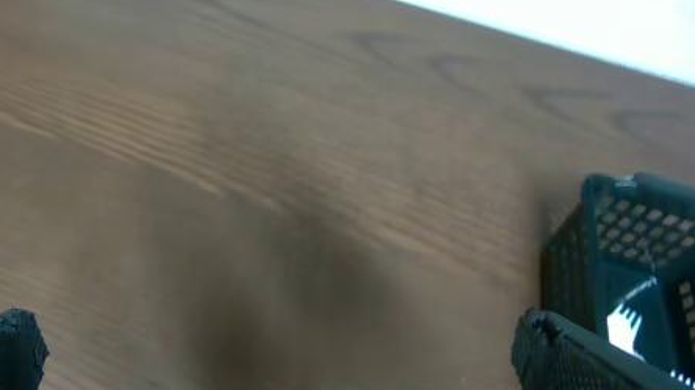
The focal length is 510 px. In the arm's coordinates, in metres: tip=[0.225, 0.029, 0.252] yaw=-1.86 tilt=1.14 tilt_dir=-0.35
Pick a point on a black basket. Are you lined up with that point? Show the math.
Black basket: pixel (648, 254)
Spot straight below the gripper: below the image
Gap right in the image: about 0.338 m
Gap up in the image: about 0.164 m
Image right, in the arm's axes = (cos(yaw), sin(yaw)) = (cos(-1.86), sin(-1.86)) = (-0.285, -0.958)
Image up, in the arm's axes = (-sin(yaw), cos(yaw)) = (0.958, -0.285)
Move = gap right * image right + gap up * image up = 0.338 * (-0.285, -0.958) + 0.164 * (0.958, -0.285) = (0.061, -0.371) m
Target = tip + move = (0.225, 0.029) + (0.061, -0.371) = (0.286, -0.342) m
Length of the move = sqrt(0.061^2 + (-0.371)^2) = 0.376 m
Lined up (within 0.02 m)? 0.376 >= 0.02, so no
